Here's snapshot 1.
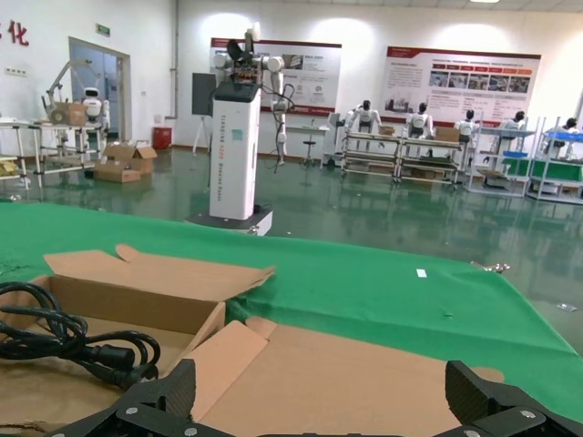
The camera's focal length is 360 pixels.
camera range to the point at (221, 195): 2.60 meters
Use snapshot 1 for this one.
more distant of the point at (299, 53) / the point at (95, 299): the point at (299, 53)
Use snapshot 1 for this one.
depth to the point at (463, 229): 3.80 meters
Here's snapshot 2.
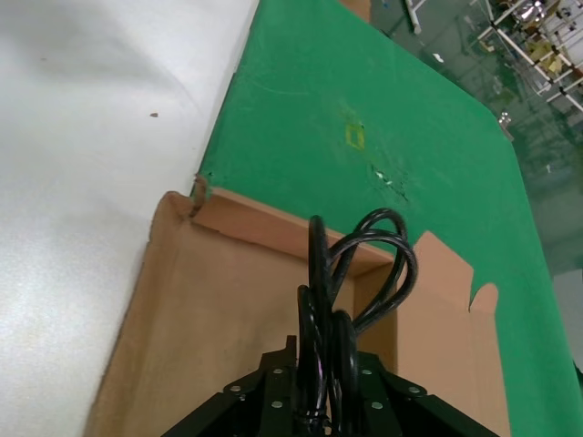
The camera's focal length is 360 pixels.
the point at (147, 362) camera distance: 0.24 meters
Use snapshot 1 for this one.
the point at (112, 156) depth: 4.80 meters
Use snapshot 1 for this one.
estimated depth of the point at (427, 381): 0.39 meters
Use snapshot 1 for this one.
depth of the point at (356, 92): 6.28 meters
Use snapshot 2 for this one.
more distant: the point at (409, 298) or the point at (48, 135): the point at (409, 298)
